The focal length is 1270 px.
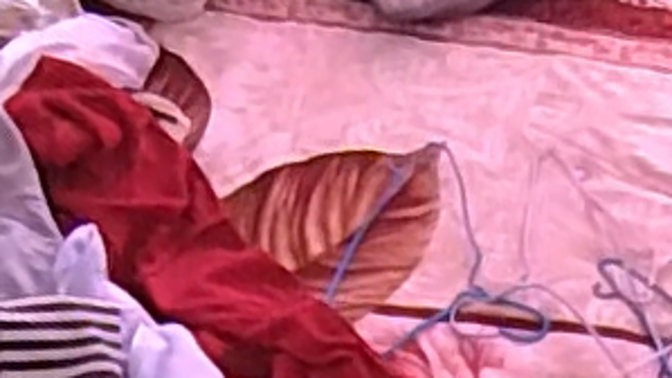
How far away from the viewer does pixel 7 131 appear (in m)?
1.29

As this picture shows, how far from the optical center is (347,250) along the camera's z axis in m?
1.39

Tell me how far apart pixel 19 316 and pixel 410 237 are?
48.8 cm

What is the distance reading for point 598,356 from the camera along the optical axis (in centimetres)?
127.1

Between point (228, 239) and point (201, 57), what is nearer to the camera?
point (228, 239)

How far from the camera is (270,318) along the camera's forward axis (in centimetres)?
125.2

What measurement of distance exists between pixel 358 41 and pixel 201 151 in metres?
0.32

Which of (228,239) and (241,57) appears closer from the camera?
(228,239)

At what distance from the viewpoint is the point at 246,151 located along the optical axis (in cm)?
150.8

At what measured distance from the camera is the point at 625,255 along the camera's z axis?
137.4 centimetres

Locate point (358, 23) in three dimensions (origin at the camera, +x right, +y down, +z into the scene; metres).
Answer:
(0.032, -0.222, 1.726)

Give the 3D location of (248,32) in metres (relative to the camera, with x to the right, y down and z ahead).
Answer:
(-0.112, -0.203, 1.698)

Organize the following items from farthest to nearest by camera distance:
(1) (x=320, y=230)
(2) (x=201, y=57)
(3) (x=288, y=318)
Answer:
(2) (x=201, y=57), (1) (x=320, y=230), (3) (x=288, y=318)

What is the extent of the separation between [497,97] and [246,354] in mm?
535

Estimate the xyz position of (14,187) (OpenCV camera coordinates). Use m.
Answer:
(-0.309, 0.000, 1.286)

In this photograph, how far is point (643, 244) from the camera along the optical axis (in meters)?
1.39

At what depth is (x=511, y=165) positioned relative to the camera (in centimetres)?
148.7

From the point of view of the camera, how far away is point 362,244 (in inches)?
55.11

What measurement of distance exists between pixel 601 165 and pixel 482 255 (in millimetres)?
223

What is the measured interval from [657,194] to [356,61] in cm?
43.8

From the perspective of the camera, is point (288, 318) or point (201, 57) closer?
point (288, 318)

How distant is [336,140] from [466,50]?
9.93 inches

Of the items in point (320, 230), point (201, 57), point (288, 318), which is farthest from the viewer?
point (201, 57)
